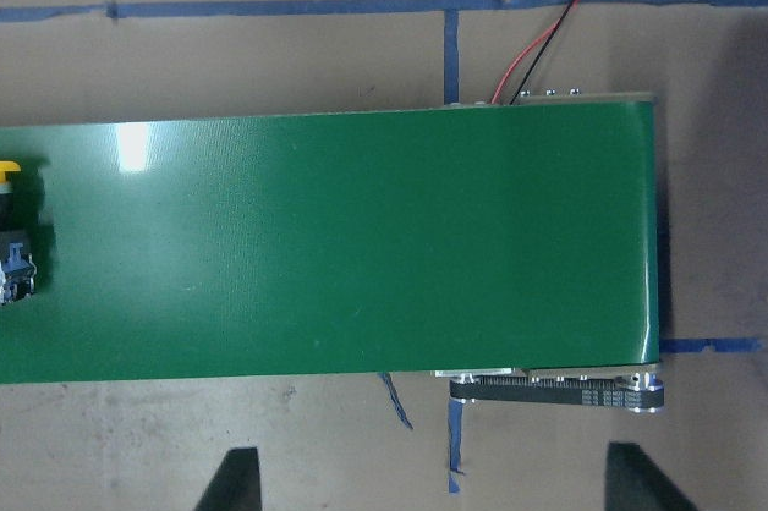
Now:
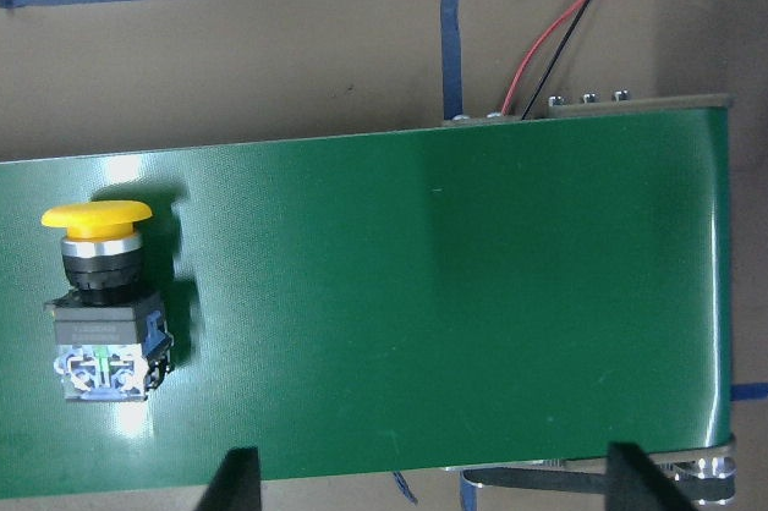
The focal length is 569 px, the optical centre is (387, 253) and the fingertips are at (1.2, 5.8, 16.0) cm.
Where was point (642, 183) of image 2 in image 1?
[587, 157]
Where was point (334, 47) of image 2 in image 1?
[361, 56]
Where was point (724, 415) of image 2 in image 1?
[654, 338]
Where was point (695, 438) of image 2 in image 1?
[630, 356]
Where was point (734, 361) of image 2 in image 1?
[674, 318]
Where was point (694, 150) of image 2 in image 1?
[627, 134]
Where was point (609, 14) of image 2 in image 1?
[574, 37]
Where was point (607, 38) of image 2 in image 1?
[572, 55]
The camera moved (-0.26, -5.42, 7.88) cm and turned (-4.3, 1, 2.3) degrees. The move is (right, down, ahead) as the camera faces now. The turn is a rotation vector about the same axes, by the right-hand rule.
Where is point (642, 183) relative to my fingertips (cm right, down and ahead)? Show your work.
Same point in image 1: (587, 157)
Lens distortion: small
With the camera's turn undone = (587, 157) rotated by (4.3, -1, -2.3) degrees = (574, 105)
Shift in y = 105 - 183 = -78 px
Pixels from centre = 105 - 253 = -148 px
Depth = (focal length * move down - pixels from centre * move ahead) / shift = (569 * (-5.42) - (-148) * 7.88) / (-78) = (-3083.98 - (-1166.24)) / (-78) = -1917.74 / (-78) = 24.6 cm
Right of the camera = (x - centre x) * depth / focal length = (642 - 387) * 24.6 / 569 = 11.0 cm
Down from the camera = (y - centre y) * depth / focal length = (183 - 253) * 24.6 / 569 = -3.0 cm
From the fingertips = (right, down, depth) - fingertips = (11.0, -3.0, 24.6) - (1.2, 5.8, 16.0) = (9.8, -8.8, 8.6) cm
If I closed now, would that point be between the fingertips? no
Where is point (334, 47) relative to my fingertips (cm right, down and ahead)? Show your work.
Same point in image 1: (361, 56)
Lens distortion: small
With the camera's turn undone = (361, 56) rotated by (4.3, -1, -2.3) degrees = (341, 8)
Shift in y = 8 - 47 = -39 px
Pixels from centre = 8 - 253 = -245 px
Depth = (focal length * move down - pixels from centre * move ahead) / shift = (569 * (-5.42) - (-245) * 7.88) / (-39) = (-3083.98 - (-1930.6)) / (-39) = -1153.38 / (-39) = 29.6 cm
Right of the camera = (x - centre x) * depth / focal length = (334 - 387) * 29.6 / 569 = -2.8 cm
Down from the camera = (y - centre y) * depth / focal length = (47 - 253) * 29.6 / 569 = -10.7 cm
From the fingertips = (right, down, depth) - fingertips = (-2.8, -10.7, 29.6) - (1.2, 5.8, 16.0) = (-4.0, -16.5, 13.6) cm
If I closed now, would that point be between the fingertips? no
